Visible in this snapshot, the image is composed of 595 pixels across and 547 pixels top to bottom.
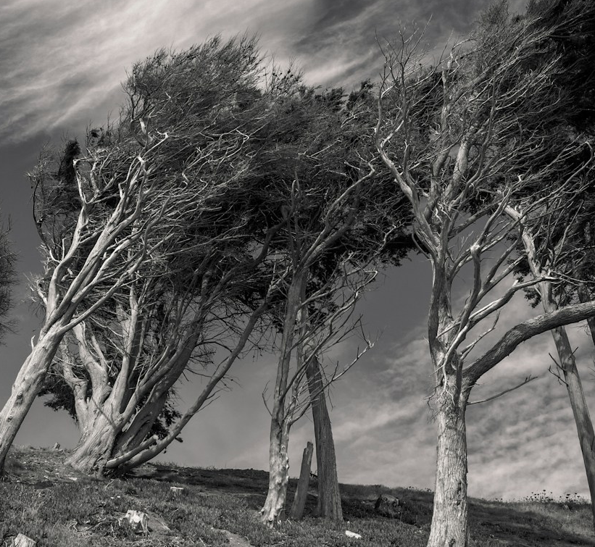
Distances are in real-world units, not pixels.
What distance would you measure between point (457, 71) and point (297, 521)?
10.3 metres

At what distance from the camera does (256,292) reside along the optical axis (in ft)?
64.1

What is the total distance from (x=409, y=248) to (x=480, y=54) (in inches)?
266

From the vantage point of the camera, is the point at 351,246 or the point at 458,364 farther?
the point at 351,246

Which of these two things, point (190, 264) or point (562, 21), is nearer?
point (562, 21)

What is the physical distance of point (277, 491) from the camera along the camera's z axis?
15.4m

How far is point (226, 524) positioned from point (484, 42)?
35.0 feet

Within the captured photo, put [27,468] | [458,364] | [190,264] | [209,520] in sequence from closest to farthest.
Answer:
1. [458,364]
2. [209,520]
3. [27,468]
4. [190,264]

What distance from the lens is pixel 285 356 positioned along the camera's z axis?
16.6 metres

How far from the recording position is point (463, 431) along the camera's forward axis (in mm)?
10859

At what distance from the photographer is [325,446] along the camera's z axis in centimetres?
1686

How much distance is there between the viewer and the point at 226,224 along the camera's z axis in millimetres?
18759

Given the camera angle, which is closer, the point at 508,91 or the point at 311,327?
the point at 508,91

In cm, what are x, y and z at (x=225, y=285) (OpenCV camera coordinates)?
(-206, 33, 1908)

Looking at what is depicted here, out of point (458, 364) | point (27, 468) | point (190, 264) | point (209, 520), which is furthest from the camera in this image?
point (190, 264)

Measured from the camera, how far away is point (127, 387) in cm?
1912

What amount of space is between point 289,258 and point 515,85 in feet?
27.2

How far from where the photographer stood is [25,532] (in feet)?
32.8

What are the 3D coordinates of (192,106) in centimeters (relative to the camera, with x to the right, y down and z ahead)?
(-258, -415, 1617)

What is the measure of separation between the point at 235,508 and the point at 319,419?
9.99 feet

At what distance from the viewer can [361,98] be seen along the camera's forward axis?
17731 mm

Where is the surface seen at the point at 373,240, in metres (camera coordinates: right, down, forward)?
(2.13, -0.92, 18.05)

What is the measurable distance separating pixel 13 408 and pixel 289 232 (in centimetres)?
773
